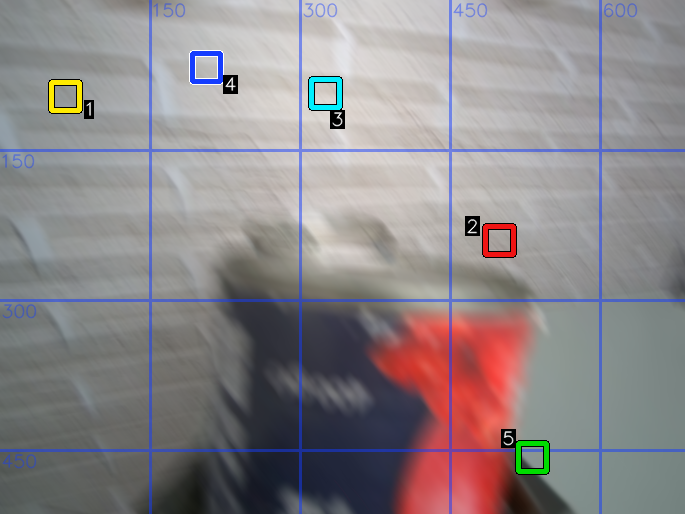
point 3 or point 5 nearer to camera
point 5
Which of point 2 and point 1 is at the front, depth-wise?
point 1
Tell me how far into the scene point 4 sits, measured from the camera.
about 29.9 cm
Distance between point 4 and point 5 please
about 40.2 cm
